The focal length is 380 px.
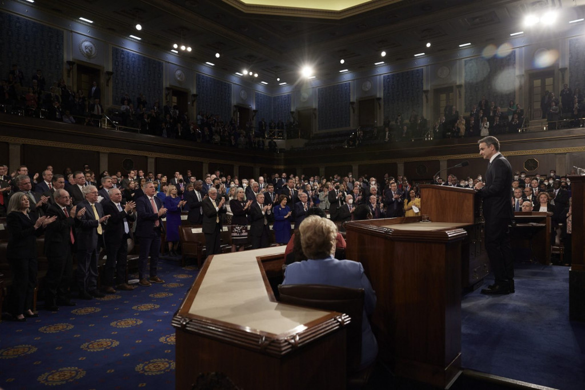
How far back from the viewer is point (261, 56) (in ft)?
55.8

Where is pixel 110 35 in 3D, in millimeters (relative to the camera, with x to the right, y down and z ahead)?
(-6651, -5826, 13812)

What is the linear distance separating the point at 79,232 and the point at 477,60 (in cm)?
1589

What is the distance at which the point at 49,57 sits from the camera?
40.3 feet

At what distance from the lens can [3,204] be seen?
660cm

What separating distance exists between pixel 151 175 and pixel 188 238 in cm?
487

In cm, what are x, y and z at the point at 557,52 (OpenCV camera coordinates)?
(962, -516, 1370)

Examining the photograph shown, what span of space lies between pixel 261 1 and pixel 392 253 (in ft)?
42.3

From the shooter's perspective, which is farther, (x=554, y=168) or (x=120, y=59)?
(x=120, y=59)

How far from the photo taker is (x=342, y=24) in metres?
13.6

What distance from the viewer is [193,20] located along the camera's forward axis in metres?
13.2

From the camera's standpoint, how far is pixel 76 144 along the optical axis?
10805mm

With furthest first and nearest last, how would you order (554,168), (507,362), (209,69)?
(209,69) > (554,168) > (507,362)

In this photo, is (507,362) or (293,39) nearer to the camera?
(507,362)

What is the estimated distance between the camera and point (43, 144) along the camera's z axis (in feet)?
33.3

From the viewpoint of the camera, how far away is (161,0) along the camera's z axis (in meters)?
11.9

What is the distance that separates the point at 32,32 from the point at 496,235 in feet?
46.5

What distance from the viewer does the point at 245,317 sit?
130 centimetres

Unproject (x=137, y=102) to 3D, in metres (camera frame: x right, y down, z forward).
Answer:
(-5.73, -3.43, 14.02)

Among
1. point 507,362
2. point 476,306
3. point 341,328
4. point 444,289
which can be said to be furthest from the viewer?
point 476,306

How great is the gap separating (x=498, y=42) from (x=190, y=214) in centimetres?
1401

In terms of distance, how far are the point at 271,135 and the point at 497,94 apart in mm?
9948

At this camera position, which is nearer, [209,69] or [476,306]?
[476,306]
